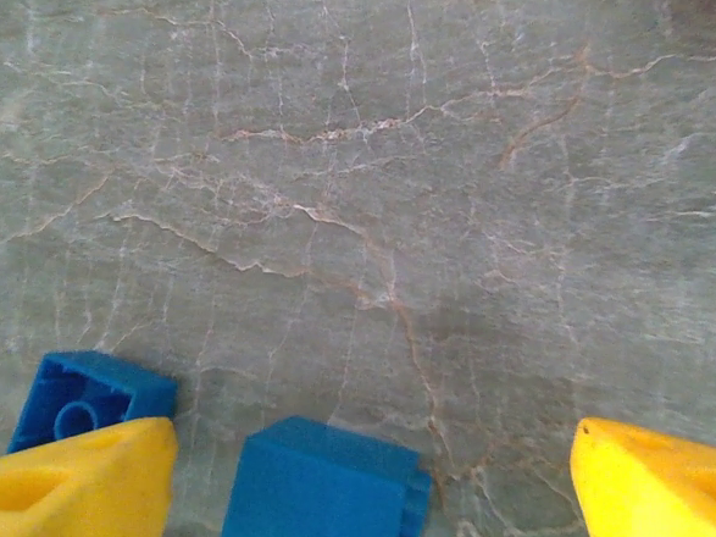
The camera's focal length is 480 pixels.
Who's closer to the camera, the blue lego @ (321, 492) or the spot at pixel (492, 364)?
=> the blue lego @ (321, 492)
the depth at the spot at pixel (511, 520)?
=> 12.4 centimetres
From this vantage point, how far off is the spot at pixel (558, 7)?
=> 13.9 centimetres
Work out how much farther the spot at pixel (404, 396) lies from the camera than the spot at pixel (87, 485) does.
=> 6.7 centimetres
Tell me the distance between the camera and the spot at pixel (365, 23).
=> 15.2 centimetres
